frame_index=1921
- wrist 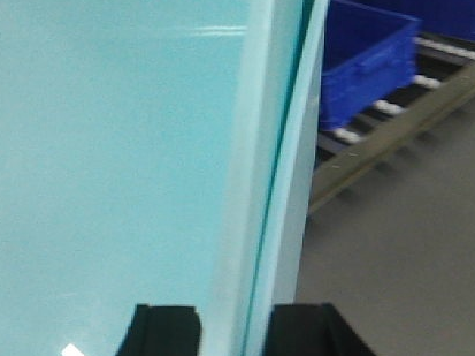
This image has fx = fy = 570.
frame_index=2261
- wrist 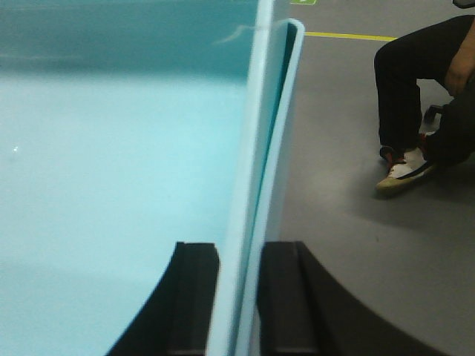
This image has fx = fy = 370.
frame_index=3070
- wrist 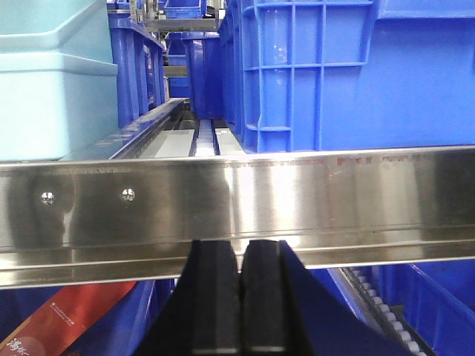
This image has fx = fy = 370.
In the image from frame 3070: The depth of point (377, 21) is 32.2cm.
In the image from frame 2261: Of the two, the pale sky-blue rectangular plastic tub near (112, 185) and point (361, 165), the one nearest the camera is the pale sky-blue rectangular plastic tub near (112, 185).
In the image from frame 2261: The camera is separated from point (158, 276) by 20.9cm.
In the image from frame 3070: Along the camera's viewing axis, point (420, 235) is 29.3cm out.
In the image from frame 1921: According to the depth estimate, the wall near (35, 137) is 22.0cm from the camera.
